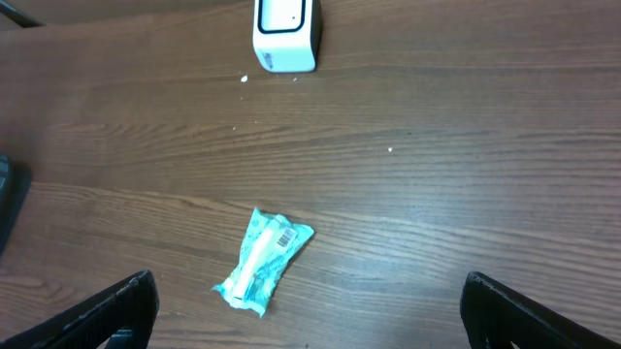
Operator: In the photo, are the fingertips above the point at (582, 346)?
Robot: yes
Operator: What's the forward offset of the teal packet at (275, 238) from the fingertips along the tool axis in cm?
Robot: approx. 24.3 centimetres
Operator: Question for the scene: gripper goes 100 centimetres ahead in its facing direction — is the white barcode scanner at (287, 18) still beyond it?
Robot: no
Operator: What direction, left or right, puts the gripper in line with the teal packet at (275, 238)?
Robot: left
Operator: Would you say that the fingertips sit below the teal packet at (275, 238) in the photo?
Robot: yes
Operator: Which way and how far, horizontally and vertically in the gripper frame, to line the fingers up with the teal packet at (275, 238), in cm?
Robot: 4.1 centimetres left; 16.0 centimetres down
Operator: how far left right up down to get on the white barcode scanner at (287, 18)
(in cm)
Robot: 3.1 centimetres left; 8.6 centimetres up
